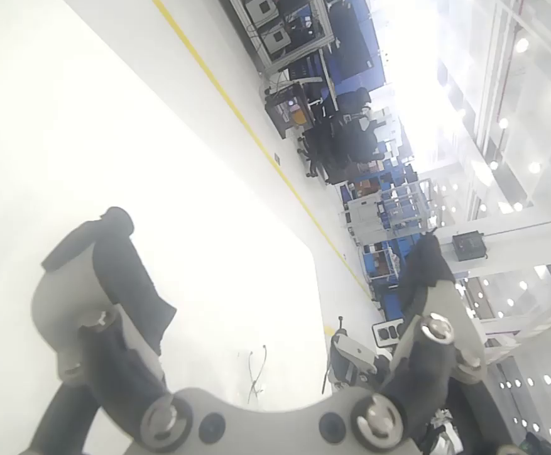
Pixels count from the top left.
Find the real distance, not the image one, between the spot at pixel 119,78 and the spot at pixel 186,26. (Unit: metres) -> 2.10 m.
Which has the larger depth value, the spot at pixel 280,180 or the spot at pixel 119,78? -> The spot at pixel 280,180.
camera-to-spot at pixel 405,68 minus camera-to-spot at pixel 186,26 (metres)? -> 3.29 m.
Can you tell how far the spot at pixel 389,326 is from the camera (metres)? -> 0.40 m.
Please tell me the depth of the spot at pixel 301,169 as seen from the camera. (Unit: metres) -> 3.95 m.
Report the depth value at the spot at pixel 333,60. (Unit: metres) -> 3.20 m.
